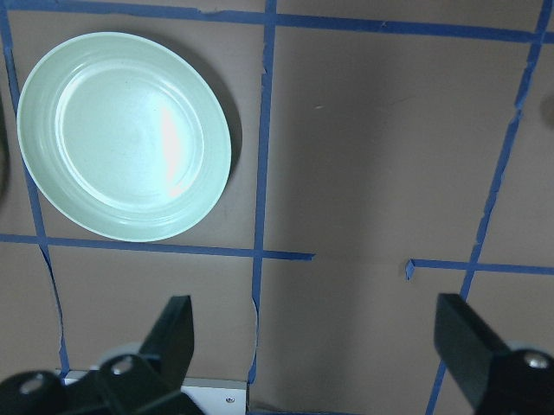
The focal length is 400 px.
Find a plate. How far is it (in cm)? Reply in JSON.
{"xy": [124, 130], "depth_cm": 38.8}
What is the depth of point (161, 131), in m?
0.388
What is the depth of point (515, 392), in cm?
8.6
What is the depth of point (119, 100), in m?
0.377
